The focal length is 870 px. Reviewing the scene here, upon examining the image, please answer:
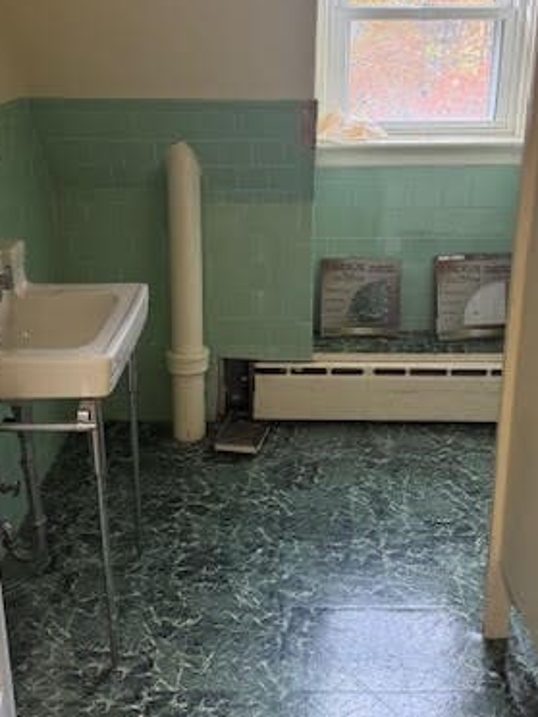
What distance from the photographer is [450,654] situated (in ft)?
6.75

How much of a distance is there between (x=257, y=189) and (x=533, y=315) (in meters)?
1.38

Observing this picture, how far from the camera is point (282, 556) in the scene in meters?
2.42

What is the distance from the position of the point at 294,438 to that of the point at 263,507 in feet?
1.57

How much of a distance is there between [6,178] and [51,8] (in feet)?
1.65

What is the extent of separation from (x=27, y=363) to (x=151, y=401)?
146 centimetres

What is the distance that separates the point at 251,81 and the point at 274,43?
16 cm

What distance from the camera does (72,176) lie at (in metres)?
2.87

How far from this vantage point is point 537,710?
1901 mm

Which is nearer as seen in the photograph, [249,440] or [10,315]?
[10,315]

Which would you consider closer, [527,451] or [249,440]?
[527,451]

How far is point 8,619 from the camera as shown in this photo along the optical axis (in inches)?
85.7

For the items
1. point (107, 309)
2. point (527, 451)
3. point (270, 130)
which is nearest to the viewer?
point (527, 451)

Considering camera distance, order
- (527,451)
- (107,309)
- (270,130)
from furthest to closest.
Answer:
(270,130), (107,309), (527,451)

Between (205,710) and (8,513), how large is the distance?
32.2 inches

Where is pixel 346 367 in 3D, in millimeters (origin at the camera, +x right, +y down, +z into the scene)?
(277, 30, 3107)

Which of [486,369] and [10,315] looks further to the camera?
[486,369]

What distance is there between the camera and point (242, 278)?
301cm

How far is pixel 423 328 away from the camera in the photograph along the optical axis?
3319 millimetres

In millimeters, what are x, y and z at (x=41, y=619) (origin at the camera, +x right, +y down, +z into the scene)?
(-562, 645, 2175)

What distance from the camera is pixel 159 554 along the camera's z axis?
243 cm

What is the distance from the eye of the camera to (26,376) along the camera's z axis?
171 centimetres

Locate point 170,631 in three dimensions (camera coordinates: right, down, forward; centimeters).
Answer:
(-24, 66, 213)
